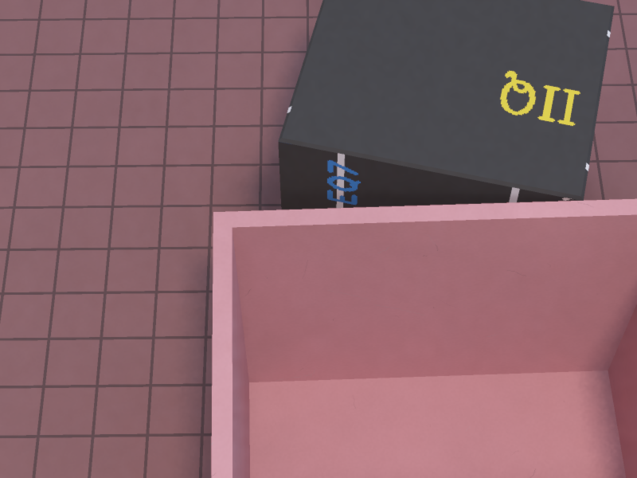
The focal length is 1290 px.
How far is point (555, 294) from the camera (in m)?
0.343
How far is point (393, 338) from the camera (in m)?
0.362
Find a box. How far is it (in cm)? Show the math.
Location: (444, 103)
Edges: (290, 105), (598, 105)
Apparent size = 598 − 290 = 308 px
True size ≈ 8.0 cm
Distance from the camera = focal length × true size / apparent size = 1290 × 8.0 / 308 = 33.5 cm
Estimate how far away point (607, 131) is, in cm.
43.4
